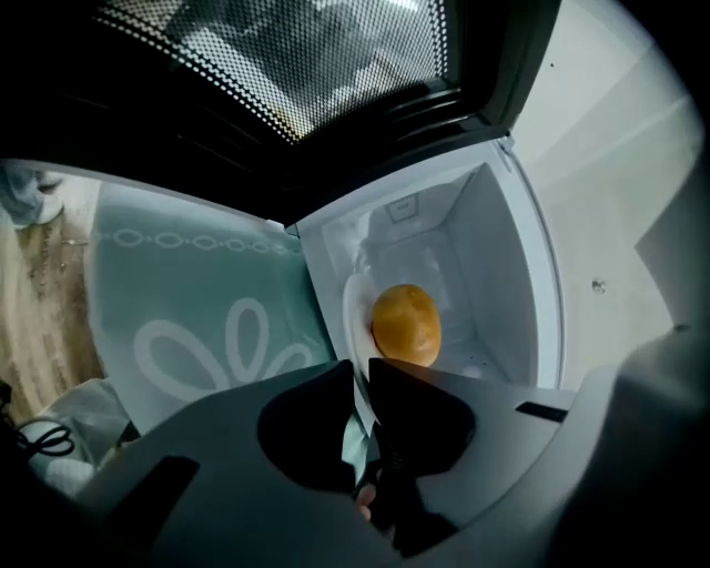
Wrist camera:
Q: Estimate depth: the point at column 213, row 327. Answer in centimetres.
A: about 9.0 centimetres
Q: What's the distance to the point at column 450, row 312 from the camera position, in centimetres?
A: about 37.3 centimetres
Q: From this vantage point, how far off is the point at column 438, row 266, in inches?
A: about 14.6 inches
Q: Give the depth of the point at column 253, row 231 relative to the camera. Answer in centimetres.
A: about 13.8 centimetres
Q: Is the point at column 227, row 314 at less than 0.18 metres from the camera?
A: yes
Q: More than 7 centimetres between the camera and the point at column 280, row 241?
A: yes
